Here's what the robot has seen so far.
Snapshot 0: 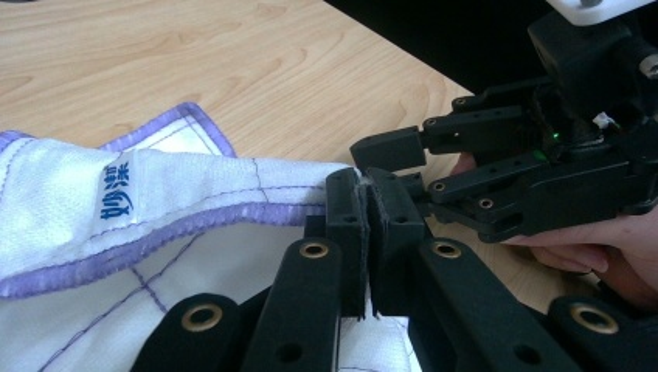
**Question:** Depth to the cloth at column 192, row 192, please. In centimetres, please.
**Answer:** about 12.3cm

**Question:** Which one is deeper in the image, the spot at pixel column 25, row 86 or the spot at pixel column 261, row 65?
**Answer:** the spot at pixel column 261, row 65

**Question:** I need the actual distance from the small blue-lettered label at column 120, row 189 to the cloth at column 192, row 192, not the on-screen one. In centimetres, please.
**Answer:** about 2.7cm

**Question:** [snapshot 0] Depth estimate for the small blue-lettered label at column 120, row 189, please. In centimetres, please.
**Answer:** about 12.2cm

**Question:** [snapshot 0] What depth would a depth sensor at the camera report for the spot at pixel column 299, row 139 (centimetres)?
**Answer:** about 22.7cm

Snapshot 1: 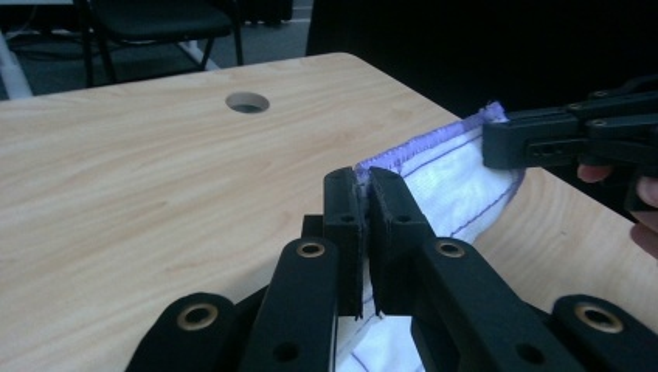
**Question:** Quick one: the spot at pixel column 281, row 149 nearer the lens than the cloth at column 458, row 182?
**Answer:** no

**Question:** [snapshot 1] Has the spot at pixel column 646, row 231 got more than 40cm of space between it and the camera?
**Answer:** no

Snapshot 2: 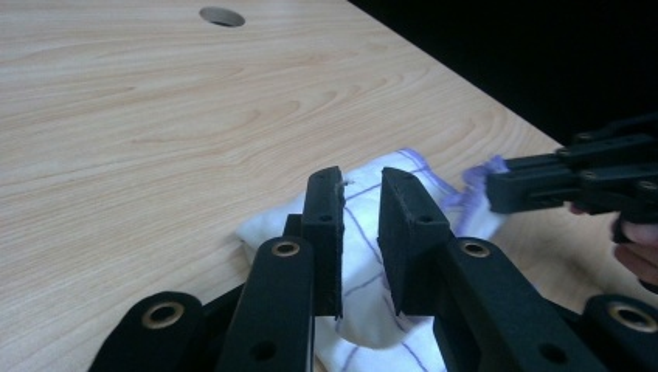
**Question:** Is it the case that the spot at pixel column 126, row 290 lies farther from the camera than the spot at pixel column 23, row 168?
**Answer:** no

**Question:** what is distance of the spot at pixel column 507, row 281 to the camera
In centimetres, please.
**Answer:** about 6.0cm

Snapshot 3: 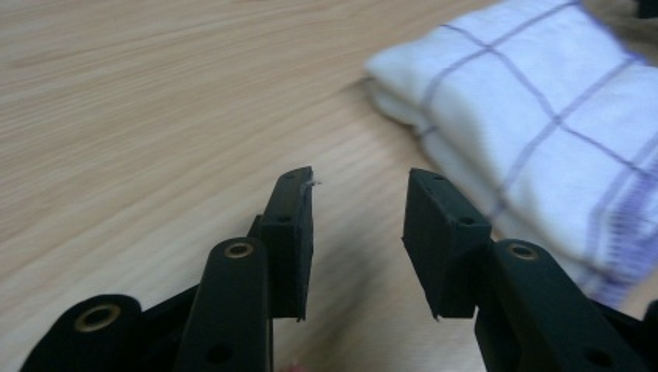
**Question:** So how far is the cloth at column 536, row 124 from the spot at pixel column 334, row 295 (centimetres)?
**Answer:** about 10.7cm

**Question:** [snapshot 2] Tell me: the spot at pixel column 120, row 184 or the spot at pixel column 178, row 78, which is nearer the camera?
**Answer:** the spot at pixel column 120, row 184

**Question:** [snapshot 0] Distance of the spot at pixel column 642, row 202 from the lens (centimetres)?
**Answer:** about 12.6cm

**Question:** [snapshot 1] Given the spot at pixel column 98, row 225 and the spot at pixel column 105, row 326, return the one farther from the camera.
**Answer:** the spot at pixel column 98, row 225

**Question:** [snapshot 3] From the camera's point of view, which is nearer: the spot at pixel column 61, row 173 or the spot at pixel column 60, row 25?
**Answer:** the spot at pixel column 61, row 173

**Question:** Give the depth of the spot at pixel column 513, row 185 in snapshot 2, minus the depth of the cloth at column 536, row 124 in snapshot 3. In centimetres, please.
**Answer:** 3.6cm

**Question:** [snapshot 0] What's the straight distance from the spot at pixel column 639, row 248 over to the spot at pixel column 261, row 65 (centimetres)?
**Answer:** about 25.5cm

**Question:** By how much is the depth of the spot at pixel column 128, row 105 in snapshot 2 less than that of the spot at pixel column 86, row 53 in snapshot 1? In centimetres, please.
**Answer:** 78.9cm

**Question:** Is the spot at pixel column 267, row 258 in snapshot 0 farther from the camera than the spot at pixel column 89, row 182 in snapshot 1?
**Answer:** no

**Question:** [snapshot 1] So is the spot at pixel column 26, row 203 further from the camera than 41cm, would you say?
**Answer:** no

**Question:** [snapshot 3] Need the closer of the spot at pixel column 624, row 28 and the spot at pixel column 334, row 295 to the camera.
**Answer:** the spot at pixel column 334, row 295

